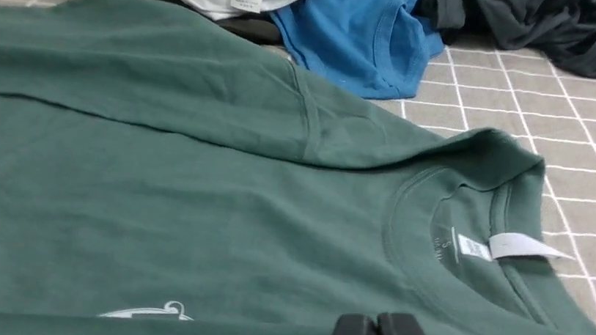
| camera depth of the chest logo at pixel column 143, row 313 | 31.9 cm |
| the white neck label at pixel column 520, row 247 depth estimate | 37.6 cm |
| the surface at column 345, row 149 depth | 45.1 cm |
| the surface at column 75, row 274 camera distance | 33.9 cm |
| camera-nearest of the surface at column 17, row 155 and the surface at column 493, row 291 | the surface at column 493, row 291 |
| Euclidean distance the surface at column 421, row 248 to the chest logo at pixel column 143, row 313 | 15.5 cm |
